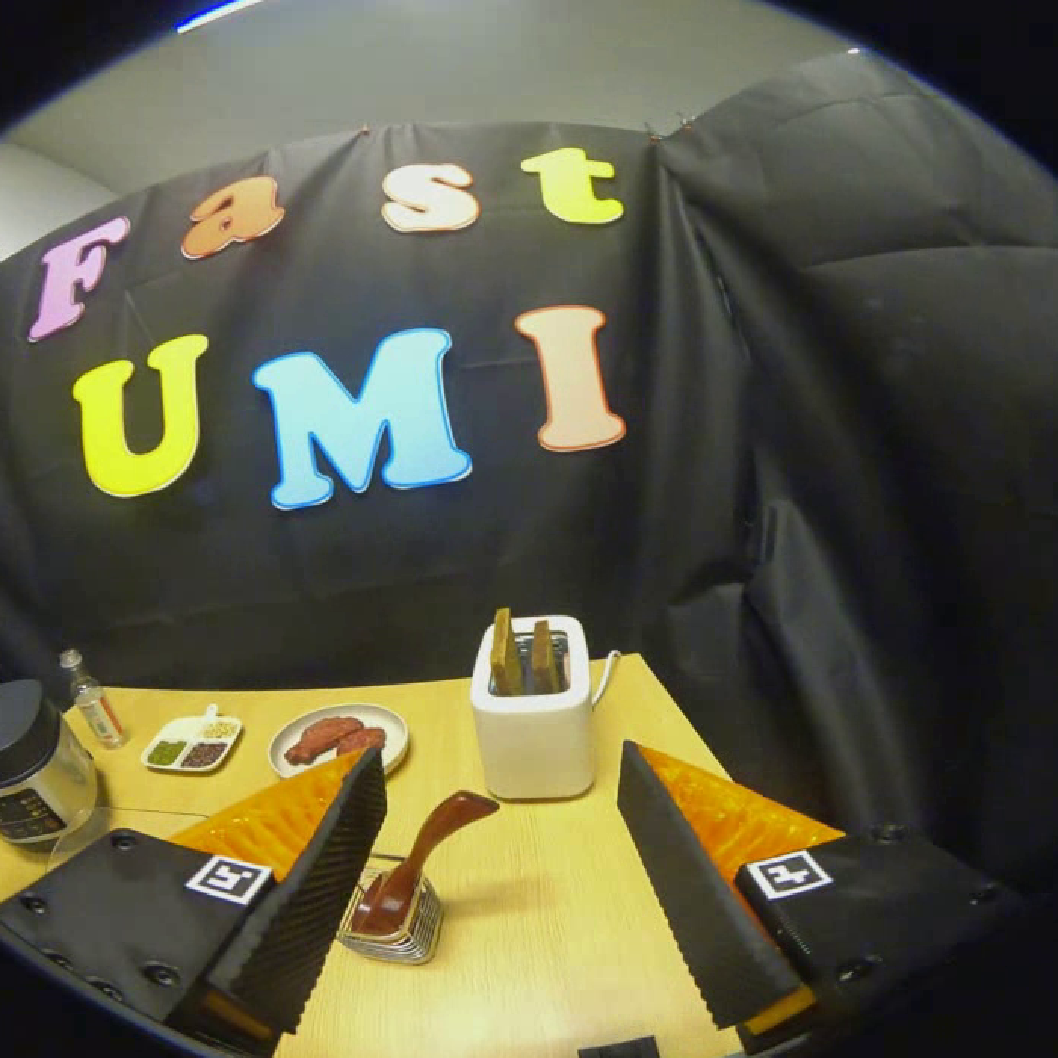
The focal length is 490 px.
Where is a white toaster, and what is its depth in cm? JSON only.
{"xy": [534, 726], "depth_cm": 44.6}
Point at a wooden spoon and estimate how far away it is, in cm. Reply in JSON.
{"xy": [393, 892], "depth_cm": 26.2}
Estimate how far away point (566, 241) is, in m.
0.764
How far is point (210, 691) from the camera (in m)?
0.807
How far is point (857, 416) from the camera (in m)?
0.581
